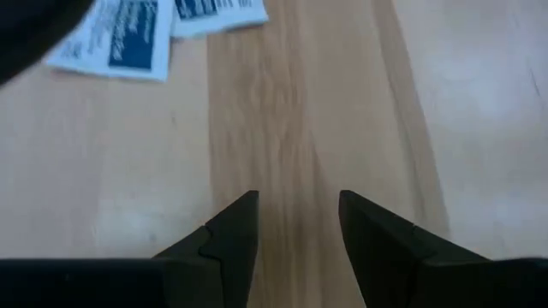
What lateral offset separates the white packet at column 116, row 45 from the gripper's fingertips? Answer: 3.3 in left
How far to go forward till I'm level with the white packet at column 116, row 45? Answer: 1.5 in
